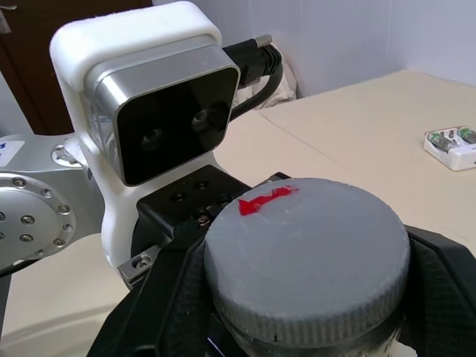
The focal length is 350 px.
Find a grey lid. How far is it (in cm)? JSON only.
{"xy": [304, 246], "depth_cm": 7.9}
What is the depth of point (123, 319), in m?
0.064
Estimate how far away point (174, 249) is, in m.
0.081
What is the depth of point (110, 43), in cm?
9.0
